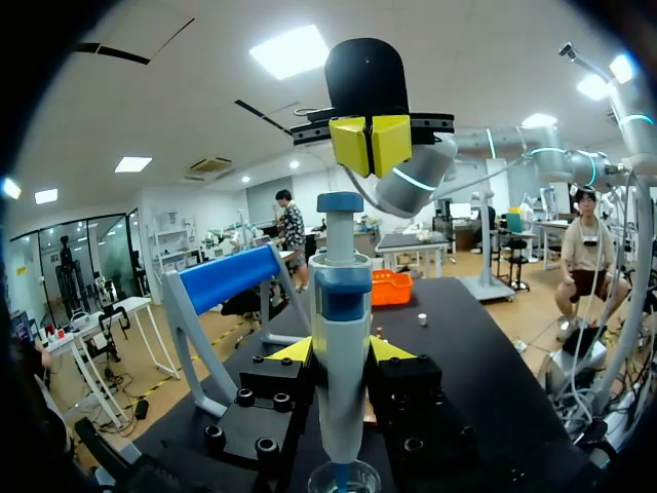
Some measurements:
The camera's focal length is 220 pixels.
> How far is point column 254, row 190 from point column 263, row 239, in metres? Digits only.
4.26
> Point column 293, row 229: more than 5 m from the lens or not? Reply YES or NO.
NO.
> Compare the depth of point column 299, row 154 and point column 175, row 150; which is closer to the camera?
point column 175, row 150
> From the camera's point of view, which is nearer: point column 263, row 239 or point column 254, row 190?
point column 263, row 239
